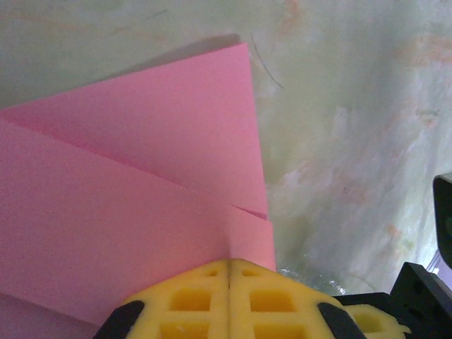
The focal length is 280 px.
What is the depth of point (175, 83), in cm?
6.4
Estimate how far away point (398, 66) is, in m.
0.152
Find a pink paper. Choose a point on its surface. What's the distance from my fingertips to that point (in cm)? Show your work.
Where the fingertips would meet: pixel (229, 256), depth ≈ 9.5 cm
Pink paper: pixel (96, 229), depth ≈ 5.9 cm
Ahead = object depth − fingertip depth = 5.9 − 9.5 = -3.6 cm
Right of the fingertips ≈ -2.9 cm
Down from the fingertips ≈ -1.7 cm
Straight-line distance = √(ahead² + right² + down²) = √((-3.6)² + (-2.9)² + (-1.7)²) = 4.9 cm
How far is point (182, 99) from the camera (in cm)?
6.6
